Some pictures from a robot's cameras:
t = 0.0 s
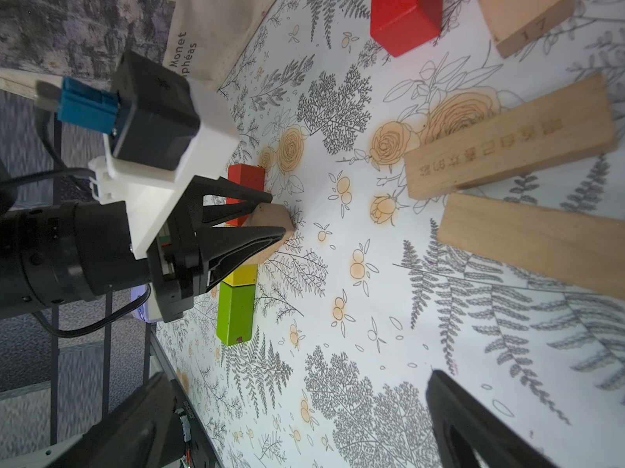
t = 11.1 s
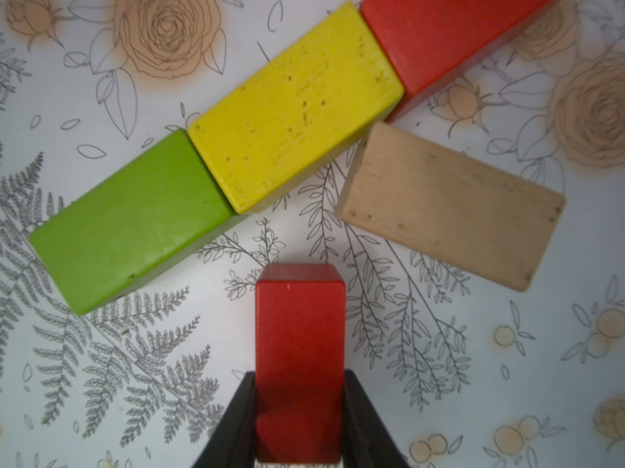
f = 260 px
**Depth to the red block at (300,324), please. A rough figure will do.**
8 centimetres.

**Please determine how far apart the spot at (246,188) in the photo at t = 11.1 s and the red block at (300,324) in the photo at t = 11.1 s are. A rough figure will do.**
4 centimetres.

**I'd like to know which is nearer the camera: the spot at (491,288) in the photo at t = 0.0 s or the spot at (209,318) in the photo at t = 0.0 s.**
The spot at (491,288) in the photo at t = 0.0 s.

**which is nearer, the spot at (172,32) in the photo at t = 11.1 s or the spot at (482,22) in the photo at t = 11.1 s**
The spot at (482,22) in the photo at t = 11.1 s.

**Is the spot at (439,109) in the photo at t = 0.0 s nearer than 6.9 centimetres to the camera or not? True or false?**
False.

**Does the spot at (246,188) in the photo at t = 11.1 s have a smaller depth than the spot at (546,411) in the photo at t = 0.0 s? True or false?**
True.

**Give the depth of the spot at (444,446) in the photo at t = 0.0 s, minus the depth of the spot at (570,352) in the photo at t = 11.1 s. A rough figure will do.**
-3 centimetres.

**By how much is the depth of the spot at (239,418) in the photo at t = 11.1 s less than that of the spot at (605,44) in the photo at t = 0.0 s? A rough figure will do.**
4 centimetres.

